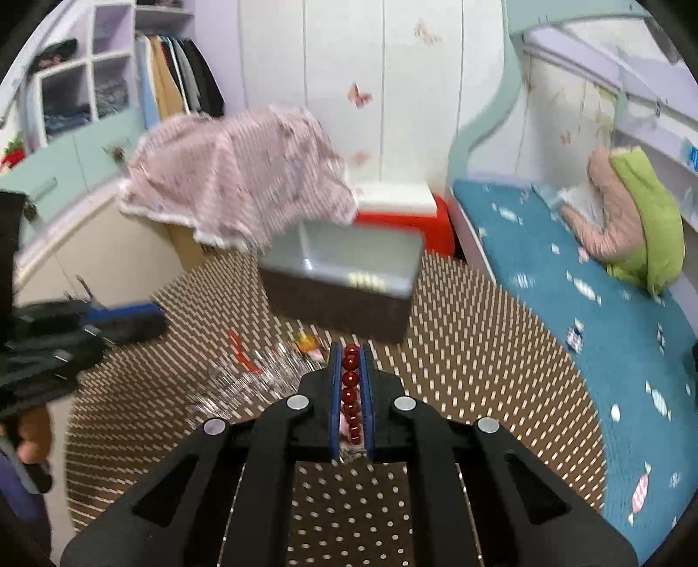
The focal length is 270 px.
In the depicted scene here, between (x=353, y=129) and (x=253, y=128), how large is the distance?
2.221 ft

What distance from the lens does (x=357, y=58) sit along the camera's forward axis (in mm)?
985

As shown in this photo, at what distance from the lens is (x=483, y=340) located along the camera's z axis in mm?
241

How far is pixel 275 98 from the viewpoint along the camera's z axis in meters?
1.151

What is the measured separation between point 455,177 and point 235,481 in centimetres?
155.2

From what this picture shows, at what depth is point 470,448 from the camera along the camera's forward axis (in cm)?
6.1

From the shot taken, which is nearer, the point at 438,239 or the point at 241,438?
the point at 241,438

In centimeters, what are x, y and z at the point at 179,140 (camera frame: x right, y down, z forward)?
(-68.9, -58.9, 82.5)

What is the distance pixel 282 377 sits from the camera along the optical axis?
0.218 m

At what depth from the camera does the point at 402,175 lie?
139.6 cm

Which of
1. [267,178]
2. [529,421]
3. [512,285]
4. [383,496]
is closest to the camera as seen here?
[383,496]

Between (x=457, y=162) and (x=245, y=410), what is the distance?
1.478m

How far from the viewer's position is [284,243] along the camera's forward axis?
264 millimetres

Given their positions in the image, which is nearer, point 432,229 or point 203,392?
point 203,392

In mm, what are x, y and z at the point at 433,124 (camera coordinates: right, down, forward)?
(443, -834, 1175)

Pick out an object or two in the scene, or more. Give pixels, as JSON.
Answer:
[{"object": "red bead bracelet", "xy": [351, 380]}]

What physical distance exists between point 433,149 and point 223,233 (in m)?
1.138

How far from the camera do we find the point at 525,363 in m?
0.214
